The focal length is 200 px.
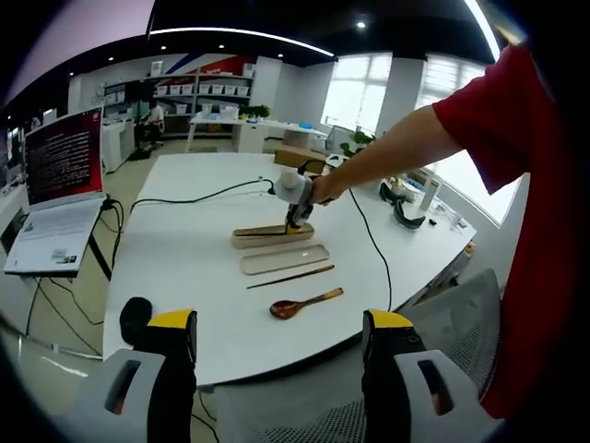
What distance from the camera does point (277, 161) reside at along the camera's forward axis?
1.15m

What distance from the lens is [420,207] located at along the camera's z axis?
43.28 inches

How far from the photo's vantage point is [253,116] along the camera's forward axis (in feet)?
10.74

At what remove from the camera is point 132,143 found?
3.11m

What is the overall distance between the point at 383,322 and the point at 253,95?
6.21 metres

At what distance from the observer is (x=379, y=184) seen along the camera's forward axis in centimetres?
107.3

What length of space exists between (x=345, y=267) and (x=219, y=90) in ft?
19.57

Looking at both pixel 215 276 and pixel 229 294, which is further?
pixel 215 276

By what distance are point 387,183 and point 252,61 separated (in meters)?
5.77

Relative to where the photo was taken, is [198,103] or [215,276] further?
[198,103]

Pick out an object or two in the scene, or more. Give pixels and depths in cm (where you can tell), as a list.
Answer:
- spoon (304, 303): 38.1 cm
- lid (286, 258): 48.8 cm
- case tray (267, 236): 52.6 cm
- chopstick (291, 278): 44.1 cm
- black cable (192, 200)
- grey chair (442, 323)

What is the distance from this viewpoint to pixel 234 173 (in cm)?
89.2

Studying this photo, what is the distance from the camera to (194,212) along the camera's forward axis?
570 millimetres

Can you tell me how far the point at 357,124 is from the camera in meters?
3.54

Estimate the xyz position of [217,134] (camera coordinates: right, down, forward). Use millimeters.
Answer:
(-1954, -2457, 4700)

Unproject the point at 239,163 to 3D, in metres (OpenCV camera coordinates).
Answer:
(-0.270, -0.330, 1.014)

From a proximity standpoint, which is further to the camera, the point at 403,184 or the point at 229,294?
the point at 403,184

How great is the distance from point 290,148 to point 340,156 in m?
0.32
